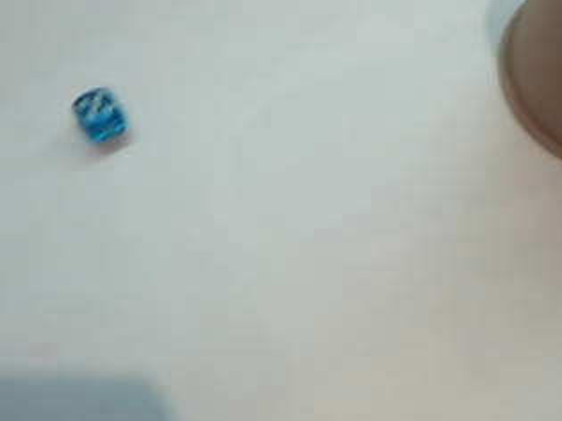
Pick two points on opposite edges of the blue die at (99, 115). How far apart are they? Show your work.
Physical span ≈ 1.5 cm
Edges: (87, 91), (111, 139)
Apparent span = √((111 − 87)² + (139 − 91)²) = 54 px
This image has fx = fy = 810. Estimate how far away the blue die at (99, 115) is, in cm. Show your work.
Depth = focal length × physical span / apparent span = 810 × 1.5 / 54 = 22.5 cm
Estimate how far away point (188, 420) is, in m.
0.225
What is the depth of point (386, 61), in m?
0.271
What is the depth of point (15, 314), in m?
0.227
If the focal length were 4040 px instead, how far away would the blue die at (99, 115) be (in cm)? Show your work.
Depth = focal length × physical span / apparent span = 4040 × 1.5 / 54 = 112.2 cm
